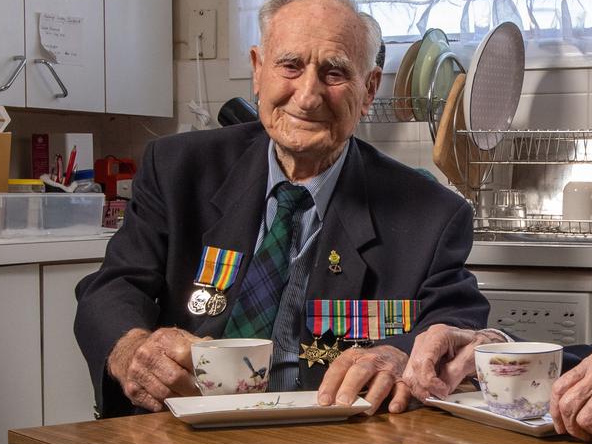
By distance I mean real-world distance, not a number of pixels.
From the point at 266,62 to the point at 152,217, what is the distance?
12.2 inches

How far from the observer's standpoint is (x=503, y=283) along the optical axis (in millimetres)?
2530

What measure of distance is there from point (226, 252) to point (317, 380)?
251 mm

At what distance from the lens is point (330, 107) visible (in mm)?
1769

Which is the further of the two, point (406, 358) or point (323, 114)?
point (323, 114)

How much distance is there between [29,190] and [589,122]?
154 cm

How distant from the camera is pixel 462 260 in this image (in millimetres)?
1738

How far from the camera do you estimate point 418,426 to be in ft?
4.06

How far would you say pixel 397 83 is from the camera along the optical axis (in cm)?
307

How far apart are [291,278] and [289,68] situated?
334 mm

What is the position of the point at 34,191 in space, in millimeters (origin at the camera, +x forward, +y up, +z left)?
(3093, 83, 704)

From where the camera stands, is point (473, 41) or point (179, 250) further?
point (473, 41)

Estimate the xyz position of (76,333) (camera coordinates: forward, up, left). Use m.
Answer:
(1.68, -0.16, 0.32)

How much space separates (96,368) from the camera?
5.23 ft

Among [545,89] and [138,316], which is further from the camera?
[545,89]

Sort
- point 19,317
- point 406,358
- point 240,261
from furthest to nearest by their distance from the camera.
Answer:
point 19,317 > point 240,261 > point 406,358

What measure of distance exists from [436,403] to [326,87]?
24.9 inches

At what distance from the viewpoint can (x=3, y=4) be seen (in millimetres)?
3059

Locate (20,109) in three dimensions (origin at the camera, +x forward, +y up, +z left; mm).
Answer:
(3342, 330, 801)

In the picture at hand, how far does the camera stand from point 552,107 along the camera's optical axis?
309cm

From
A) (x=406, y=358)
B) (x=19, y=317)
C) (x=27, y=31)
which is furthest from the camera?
(x=27, y=31)

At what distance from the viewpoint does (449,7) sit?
322cm

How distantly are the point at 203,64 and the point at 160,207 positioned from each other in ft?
6.42
